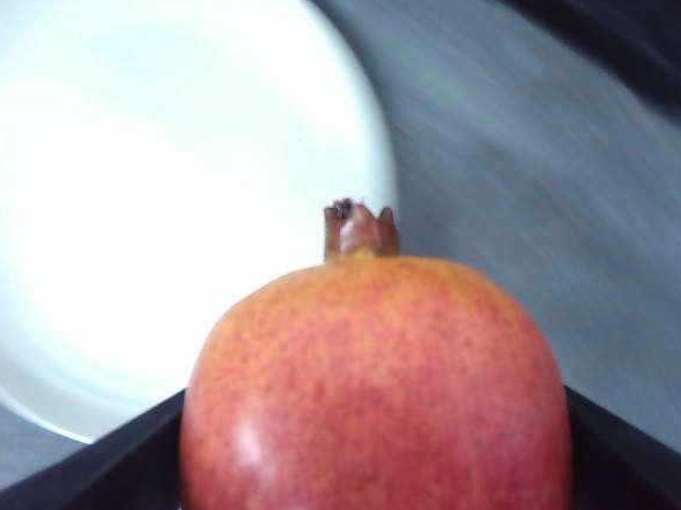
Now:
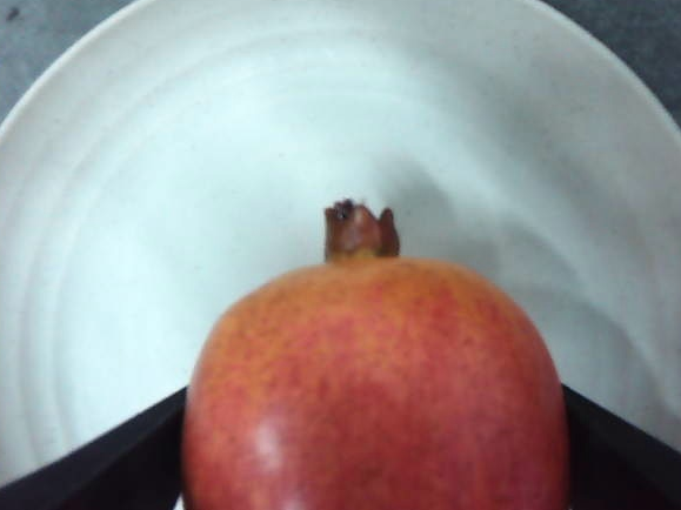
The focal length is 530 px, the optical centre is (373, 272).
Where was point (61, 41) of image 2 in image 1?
out of view
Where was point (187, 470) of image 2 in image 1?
on the gripper
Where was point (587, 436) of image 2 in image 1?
on the gripper
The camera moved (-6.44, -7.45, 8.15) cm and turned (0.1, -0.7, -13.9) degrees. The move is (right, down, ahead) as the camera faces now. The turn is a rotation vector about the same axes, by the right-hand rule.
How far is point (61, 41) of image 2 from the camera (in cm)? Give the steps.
In image 1: out of view, so can't triangulate
Depth ≈ 16.3 cm
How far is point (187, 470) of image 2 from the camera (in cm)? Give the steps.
In image 1: it moves with the camera, so can't triangulate
Depth ≈ 9.0 cm
